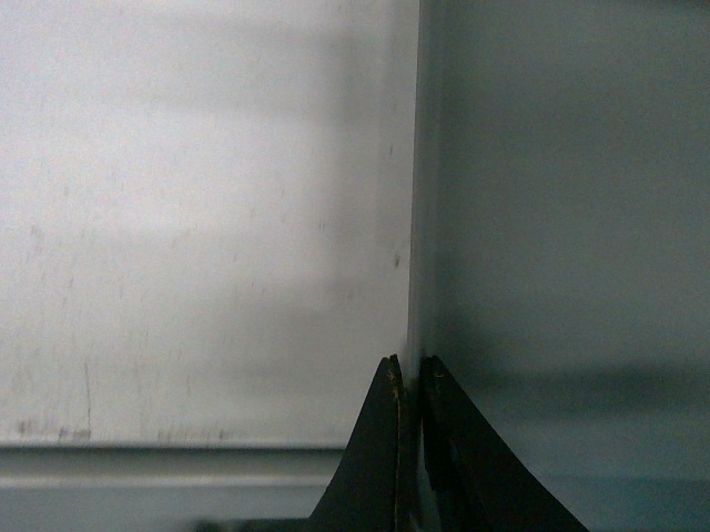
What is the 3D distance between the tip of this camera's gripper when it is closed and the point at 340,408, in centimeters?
1.6

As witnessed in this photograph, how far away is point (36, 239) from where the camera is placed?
0.097 meters

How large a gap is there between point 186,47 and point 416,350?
3.47 inches

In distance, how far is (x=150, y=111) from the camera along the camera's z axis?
10.2 cm

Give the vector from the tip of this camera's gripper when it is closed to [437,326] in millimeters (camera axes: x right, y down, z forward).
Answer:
(8, -11, 3)

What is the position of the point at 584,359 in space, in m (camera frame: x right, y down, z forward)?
(0.051, 0.020, 0.104)

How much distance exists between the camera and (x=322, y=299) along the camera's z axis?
0.339 ft

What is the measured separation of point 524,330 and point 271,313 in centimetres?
5.8

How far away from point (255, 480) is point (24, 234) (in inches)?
2.91

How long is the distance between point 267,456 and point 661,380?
94mm

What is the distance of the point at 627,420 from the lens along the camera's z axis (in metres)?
0.105

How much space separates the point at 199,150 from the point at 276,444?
6.9 cm

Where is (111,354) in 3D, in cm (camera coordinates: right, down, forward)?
(-5.5, 1.7, 9.7)

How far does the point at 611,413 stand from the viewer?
0.105m

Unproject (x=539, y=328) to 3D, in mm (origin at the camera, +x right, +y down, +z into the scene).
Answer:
(41, 12, 104)

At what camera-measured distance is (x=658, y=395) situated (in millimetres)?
106

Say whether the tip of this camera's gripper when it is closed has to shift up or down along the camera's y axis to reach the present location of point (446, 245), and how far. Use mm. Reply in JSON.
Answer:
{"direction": "up", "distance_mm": 30}

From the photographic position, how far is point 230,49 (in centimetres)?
10.4

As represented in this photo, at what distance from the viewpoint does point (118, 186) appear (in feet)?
0.328

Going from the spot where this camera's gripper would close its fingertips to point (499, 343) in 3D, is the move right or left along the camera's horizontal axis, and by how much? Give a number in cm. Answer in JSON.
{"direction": "right", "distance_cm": 2.2}

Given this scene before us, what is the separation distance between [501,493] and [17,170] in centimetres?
11.6

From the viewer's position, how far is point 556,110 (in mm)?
109
